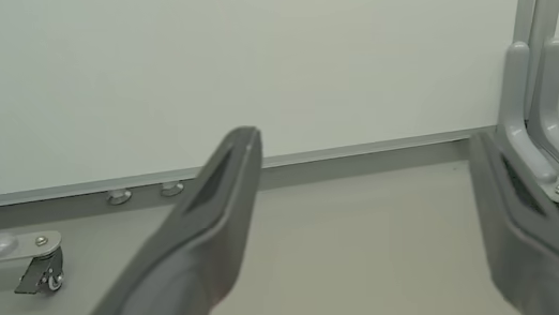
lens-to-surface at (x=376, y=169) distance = 949 millimetres
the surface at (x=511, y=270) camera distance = 83 millimetres
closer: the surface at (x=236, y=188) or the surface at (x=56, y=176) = the surface at (x=236, y=188)
